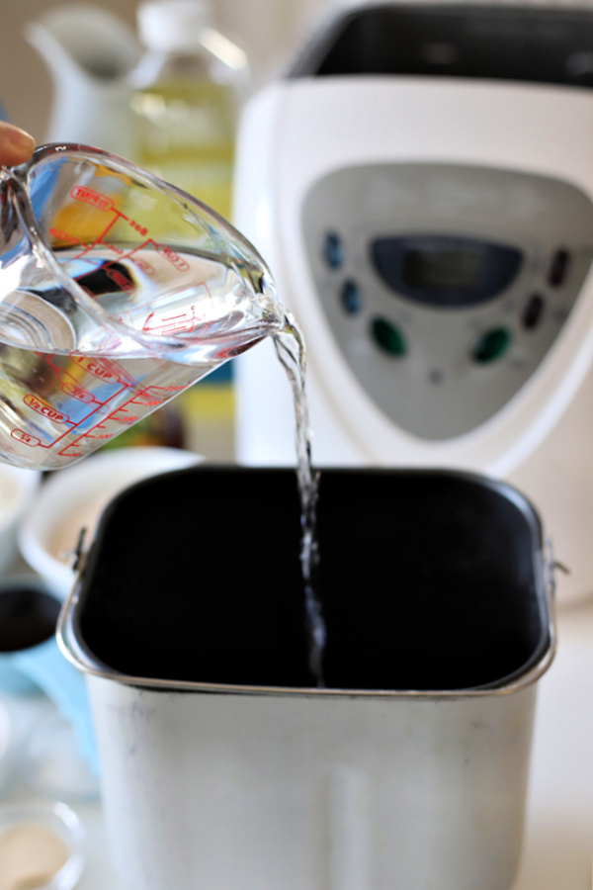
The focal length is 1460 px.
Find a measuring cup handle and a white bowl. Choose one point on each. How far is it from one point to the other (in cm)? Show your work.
Measuring cup handle: at (63, 692), depth ≈ 66.8 cm
White bowl: at (84, 505), depth ≈ 80.9 cm
Offset in the image plane ≈ 8.0 cm
Depth offset = 80.9 - 66.8 = 14.1 cm
Straight-line distance = √(offset in the image plane² + depth offset²) = √(8.0² + 14.1²) = 16.2 cm
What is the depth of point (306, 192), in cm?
71.6
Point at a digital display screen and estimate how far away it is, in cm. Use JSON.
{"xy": [445, 268], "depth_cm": 72.4}
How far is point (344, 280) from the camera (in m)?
0.73
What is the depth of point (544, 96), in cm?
69.1
